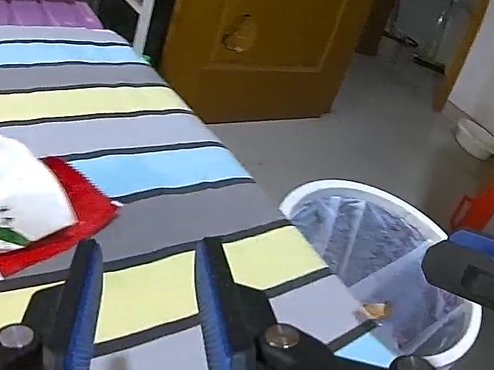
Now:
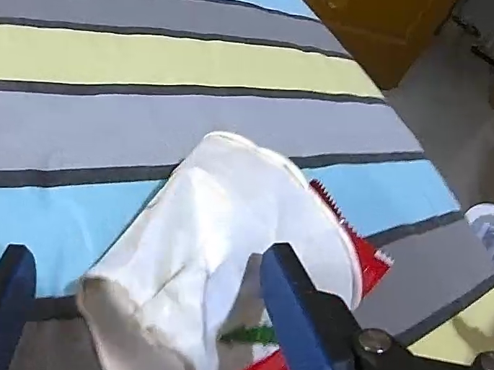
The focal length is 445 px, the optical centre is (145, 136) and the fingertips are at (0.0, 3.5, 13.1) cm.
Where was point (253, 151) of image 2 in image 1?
[2, 142]
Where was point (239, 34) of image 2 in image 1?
[58, 84]
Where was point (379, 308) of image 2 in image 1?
[116, 239]
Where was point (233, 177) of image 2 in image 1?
out of view
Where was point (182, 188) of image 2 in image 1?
out of view
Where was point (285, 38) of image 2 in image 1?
[100, 81]
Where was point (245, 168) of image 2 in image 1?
out of view
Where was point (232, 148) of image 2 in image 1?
out of view
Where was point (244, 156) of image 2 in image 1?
out of view
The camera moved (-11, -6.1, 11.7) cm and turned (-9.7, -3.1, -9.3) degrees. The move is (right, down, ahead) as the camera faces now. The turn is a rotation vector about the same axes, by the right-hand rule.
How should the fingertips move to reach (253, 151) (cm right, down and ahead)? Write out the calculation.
In image 1: (2, 142)
Lens distortion: small
Corrected for the turn = (2, 142) rotated by (9.7, 3.1, 9.3) degrees = (33, 45)
Shift in x = 33 - 253 = -220 px
Pixels from centre = 33 - 145 = -112 px
Depth = (focal length * move right - pixels from centre * move ahead) / shift = (445 * (-11) - (-112) * 11.7) / (-220) = (-4895 - (-1310.4)) / (-220) = -3584.6 / (-220) = 16.3 cm
Right of the camera = (x - centre x) * depth / focal length = (253 - 145) * 16.3 / 445 = 4.0 cm
Down from the camera = (y - centre y) * depth / focal length = (151 - 136) * 16.3 / 445 = 0.5 cm
From the fingertips = (right, down, depth) - fingertips = (4.0, 0.5, 16.3) - (0.0, 3.5, 13.1) = (4.0, -3.0, 3.2) cm
If I closed now, would that point be between the fingertips? no
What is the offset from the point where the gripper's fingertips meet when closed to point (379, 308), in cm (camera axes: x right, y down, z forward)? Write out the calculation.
In image 1: (116, 239)
Lens distortion: too large to triangulate
Depth ≈ 16.7 cm
Right of the camera ≈ 10.4 cm
Down from the camera ≈ 7.7 cm
From the fingertips = (right, down, depth) - fingertips = (10.4, 7.7, 16.7) - (0.0, 3.5, 13.1) = (10.4, 4.2, 3.6) cm
If I closed now, would that point be between the fingertips? no
